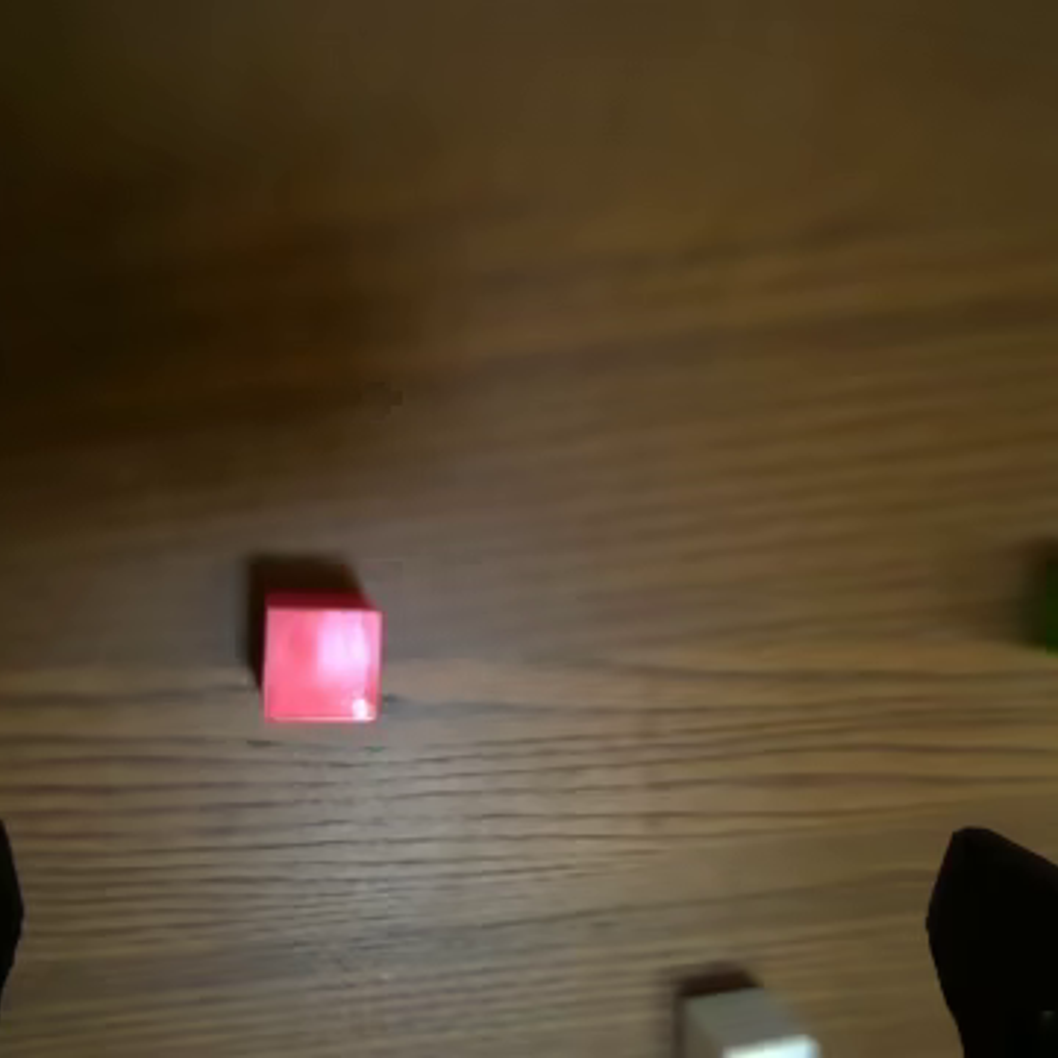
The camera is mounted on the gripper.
the pale grey-white cube at (x=747, y=1012) vs the small red cube at (x=321, y=659) nearer camera: The small red cube
grip width for the small red cube at (x=321, y=659): 2.7 cm
